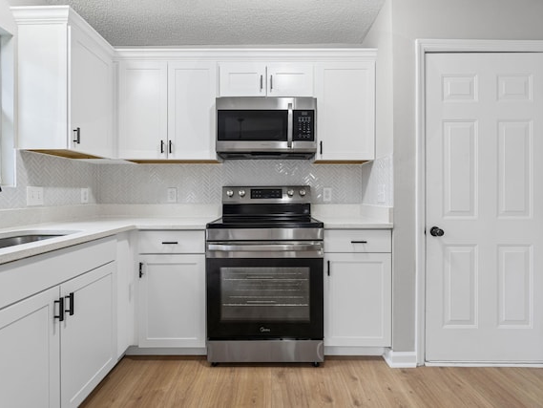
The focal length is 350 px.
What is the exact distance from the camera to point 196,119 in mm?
2622

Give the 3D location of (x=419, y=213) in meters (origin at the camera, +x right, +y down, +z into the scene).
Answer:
(0.96, 0.06, 2.25)

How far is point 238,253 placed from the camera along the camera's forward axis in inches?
88.8

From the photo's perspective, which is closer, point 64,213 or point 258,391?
point 258,391

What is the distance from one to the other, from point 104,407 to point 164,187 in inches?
66.0

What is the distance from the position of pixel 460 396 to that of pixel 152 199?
8.49 feet

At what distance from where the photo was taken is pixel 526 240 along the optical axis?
7.40 feet

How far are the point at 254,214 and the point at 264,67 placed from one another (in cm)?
115

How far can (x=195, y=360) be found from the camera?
7.70 ft

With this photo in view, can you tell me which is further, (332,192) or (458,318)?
(332,192)

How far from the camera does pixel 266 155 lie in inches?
108

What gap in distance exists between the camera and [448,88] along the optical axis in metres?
2.26

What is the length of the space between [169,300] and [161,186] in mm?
1076

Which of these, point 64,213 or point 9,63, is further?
point 64,213

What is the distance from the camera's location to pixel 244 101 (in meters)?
2.51

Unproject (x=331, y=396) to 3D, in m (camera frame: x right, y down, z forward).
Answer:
(0.34, 1.08, 1.95)

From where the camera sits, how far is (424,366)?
7.43ft

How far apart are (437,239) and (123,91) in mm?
2467

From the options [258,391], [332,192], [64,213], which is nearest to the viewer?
[258,391]

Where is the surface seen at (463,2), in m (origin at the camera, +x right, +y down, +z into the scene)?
(1.24, -1.30, 2.24)

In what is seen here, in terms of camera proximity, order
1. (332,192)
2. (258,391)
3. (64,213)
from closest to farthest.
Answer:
1. (258,391)
2. (64,213)
3. (332,192)

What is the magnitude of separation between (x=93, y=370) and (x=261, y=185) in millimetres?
1745

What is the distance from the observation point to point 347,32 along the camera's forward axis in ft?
9.36
